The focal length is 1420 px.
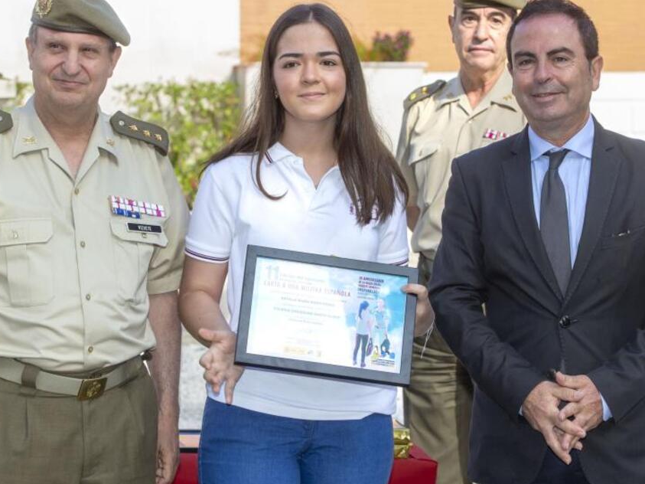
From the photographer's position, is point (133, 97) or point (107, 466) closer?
point (107, 466)

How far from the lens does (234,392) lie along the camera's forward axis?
366cm

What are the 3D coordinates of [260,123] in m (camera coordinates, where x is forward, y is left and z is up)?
(3.87, 0.17, 0.32)

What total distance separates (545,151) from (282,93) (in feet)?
2.33

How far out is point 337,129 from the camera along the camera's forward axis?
3.89 meters

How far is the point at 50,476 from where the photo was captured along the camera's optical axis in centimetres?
364

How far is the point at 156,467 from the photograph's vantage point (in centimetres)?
390

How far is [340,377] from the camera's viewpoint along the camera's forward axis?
359cm

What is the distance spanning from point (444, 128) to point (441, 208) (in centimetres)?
32

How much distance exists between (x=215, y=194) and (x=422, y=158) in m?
1.68

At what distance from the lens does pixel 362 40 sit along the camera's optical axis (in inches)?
747

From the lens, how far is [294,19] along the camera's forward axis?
3776 millimetres

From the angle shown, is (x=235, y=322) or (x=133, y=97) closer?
(x=235, y=322)

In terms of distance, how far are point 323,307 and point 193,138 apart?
510 inches

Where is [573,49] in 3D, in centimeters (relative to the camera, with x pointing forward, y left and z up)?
(368, -65, 50)

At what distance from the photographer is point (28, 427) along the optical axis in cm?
362

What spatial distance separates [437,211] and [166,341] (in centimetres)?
154

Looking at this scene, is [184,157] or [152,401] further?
[184,157]

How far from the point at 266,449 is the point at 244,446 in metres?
0.06

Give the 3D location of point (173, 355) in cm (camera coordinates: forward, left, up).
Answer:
(397, 42, -32)

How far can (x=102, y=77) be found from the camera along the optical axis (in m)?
3.82
